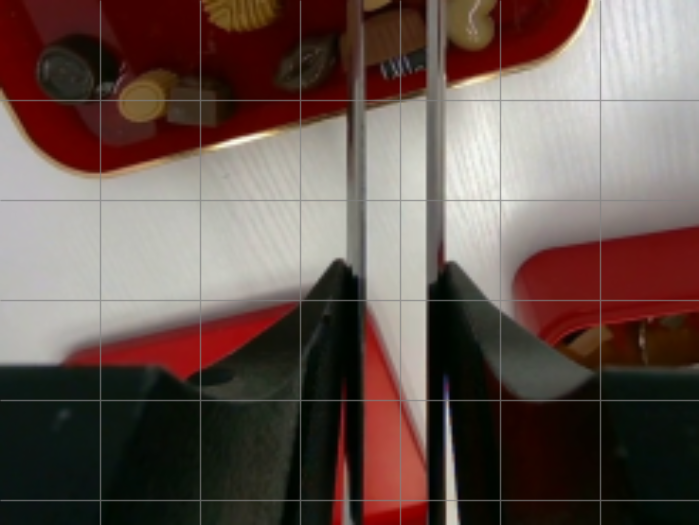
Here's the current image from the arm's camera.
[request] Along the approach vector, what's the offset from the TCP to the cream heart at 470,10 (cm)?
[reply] 11.0 centimetres
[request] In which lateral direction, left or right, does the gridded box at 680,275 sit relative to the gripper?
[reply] Right
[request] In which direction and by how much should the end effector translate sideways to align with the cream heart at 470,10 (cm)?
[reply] Right 2.9 centimetres
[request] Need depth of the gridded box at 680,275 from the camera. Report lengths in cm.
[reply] 22.5 centimetres
